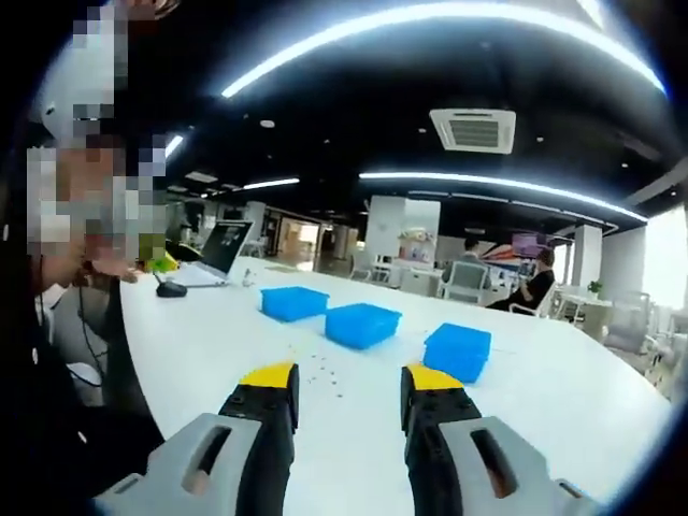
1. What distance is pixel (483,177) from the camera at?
~315 cm
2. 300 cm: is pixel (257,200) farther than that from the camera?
yes
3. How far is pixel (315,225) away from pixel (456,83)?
~372 cm
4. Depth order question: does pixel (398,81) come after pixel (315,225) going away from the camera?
no
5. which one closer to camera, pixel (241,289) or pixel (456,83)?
pixel (241,289)
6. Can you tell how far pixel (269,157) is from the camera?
~398 cm
